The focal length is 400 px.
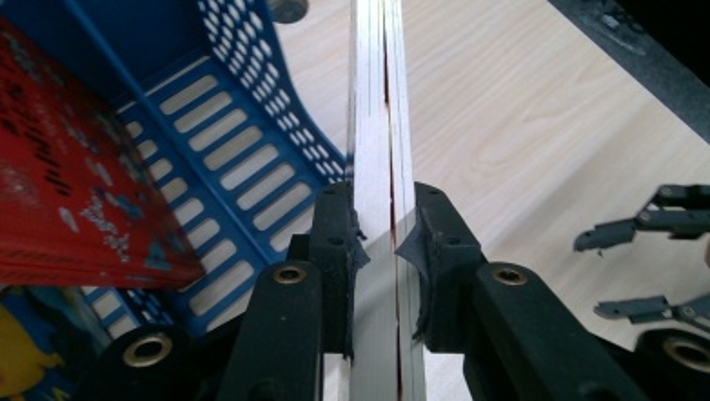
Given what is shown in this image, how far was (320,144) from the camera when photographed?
29.3cm

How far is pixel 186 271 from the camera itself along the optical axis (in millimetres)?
281

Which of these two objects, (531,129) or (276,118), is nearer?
(276,118)

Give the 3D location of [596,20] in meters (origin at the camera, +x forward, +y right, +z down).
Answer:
(1.230, 0.751, -0.560)

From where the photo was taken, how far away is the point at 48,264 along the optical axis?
153 millimetres

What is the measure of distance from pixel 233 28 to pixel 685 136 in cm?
46.1

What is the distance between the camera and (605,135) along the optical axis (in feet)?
1.346

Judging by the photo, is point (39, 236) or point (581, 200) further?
point (581, 200)

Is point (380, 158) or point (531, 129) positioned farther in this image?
point (531, 129)

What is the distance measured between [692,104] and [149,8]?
1.443 metres

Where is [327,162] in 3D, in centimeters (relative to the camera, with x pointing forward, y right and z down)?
(31.0, -2.2, -3.0)

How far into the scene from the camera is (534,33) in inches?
17.27

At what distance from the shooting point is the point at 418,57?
0.413 meters

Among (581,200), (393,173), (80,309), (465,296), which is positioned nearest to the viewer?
(465,296)

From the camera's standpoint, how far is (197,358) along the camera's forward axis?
0.203 ft

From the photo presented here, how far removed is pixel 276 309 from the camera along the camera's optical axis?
2.51 inches

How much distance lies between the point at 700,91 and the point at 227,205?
1.444 metres

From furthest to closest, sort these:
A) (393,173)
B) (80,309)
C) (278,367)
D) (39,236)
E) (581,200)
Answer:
(581,200) > (80,309) > (39,236) > (393,173) > (278,367)

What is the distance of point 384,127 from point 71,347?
0.265 m

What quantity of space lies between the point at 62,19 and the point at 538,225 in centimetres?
41.4

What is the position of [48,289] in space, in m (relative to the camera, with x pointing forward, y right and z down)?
(0.272, -0.217, 0.063)

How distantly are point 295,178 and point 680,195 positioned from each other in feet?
0.931

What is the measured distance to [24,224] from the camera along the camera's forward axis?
13.9 cm
